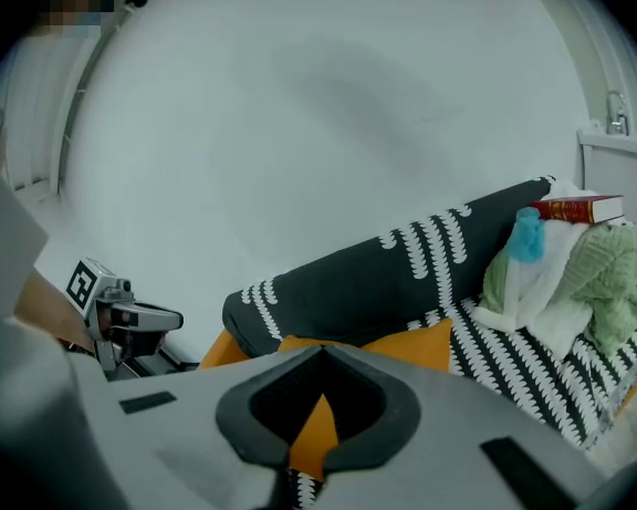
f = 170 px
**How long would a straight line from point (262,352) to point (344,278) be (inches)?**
21.3 inches

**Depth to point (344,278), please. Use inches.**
21.0 inches

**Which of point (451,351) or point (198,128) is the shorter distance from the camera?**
point (451,351)

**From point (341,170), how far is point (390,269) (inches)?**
13.2 inches

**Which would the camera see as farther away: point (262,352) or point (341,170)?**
point (262,352)

